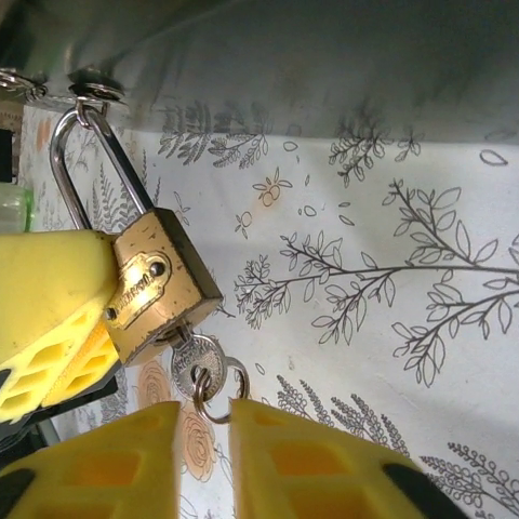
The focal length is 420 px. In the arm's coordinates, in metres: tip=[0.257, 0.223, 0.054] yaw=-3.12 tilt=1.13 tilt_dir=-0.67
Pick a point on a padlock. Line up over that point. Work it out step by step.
Padlock: pixel (158, 287)
Going straight down, the gripper lands at: (338, 401)
Offset right in the picture ≈ 0.000 m
Offset up in the picture ≈ 0.029 m
Picture right, in the arm's axes = (cos(yaw), sin(yaw)) = (cos(-3.12), sin(-3.12)) = (-1.000, -0.022)
Picture up, in the arm's axes = (-sin(yaw), cos(yaw)) = (0.022, -1.000)
Move = offset right × picture right + offset up × picture up = 0.000 × (-1.000, -0.022) + 0.029 × (0.022, -1.000) = (0.001, -0.029) m
Goal = tip + move = (0.257, 0.223) + (0.001, -0.029) = (0.258, 0.194) m
Length of the move = √(0.001² + (-0.029)²) = 0.029 m
Lined up to begin with (within 0.02 m)? 0.029 ≥ 0.02, so no
